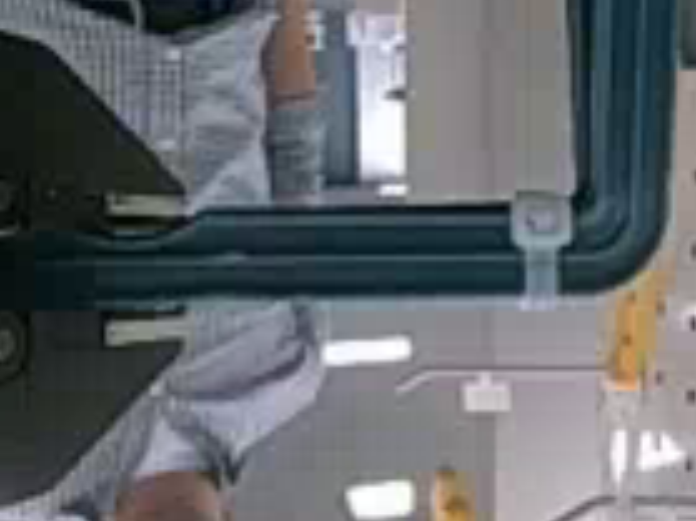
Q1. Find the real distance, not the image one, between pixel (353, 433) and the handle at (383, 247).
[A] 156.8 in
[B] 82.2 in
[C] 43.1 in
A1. A

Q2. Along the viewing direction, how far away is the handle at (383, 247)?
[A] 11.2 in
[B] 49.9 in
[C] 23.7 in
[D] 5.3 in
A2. D

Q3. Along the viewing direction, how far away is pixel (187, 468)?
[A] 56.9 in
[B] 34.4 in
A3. A

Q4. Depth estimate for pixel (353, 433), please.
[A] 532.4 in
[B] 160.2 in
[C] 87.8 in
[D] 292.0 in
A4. B

